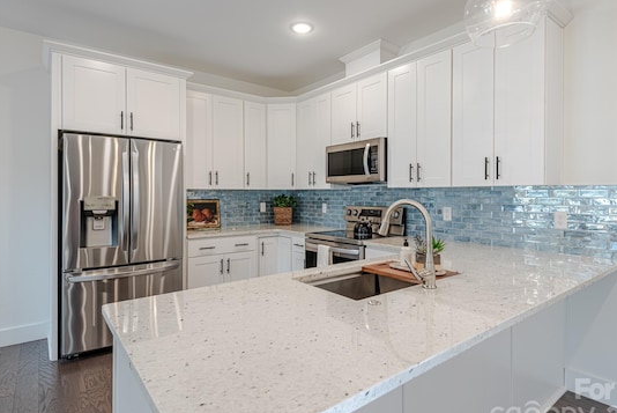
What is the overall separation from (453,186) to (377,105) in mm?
1029

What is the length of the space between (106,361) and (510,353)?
2.83 meters

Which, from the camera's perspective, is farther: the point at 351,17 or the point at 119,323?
the point at 351,17

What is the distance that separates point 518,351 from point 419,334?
47.3 inches

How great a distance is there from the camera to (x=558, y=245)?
2.25m

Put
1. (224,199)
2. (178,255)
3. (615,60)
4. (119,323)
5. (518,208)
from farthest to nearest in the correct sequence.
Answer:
(224,199), (178,255), (518,208), (615,60), (119,323)

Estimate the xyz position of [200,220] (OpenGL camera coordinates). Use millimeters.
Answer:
(-1189, -151, -3964)

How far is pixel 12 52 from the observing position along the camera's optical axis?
3.11m

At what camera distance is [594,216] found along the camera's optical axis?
6.91ft

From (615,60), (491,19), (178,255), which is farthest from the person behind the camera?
(178,255)

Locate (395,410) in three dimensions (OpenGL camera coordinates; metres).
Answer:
(0.30, -0.68, -1.19)

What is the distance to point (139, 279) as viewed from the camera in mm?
3047

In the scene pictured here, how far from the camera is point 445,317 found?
3.57 ft

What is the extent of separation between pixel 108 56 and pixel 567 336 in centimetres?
399

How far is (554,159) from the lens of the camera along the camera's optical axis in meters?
2.15

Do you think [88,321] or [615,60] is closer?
[615,60]

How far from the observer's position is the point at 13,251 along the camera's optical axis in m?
3.17

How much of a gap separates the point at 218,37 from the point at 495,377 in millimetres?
3211

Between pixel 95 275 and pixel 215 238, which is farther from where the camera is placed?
pixel 215 238

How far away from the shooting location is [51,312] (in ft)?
9.22

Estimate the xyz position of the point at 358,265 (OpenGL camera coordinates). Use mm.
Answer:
(264, -305, -1821)

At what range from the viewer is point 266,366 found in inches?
32.1

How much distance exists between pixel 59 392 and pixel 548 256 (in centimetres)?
324
